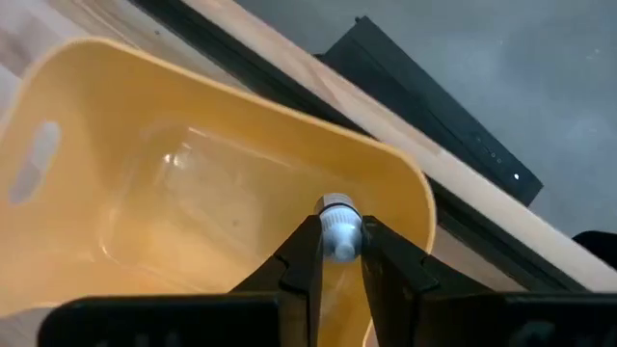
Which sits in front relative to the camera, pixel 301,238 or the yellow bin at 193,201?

pixel 301,238

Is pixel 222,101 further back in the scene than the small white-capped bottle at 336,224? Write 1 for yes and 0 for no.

1

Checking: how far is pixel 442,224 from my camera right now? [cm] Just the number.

20.7

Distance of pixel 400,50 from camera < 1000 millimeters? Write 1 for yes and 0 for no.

1

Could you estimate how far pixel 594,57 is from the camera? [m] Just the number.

1.043

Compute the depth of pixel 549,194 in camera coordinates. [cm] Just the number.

102.3

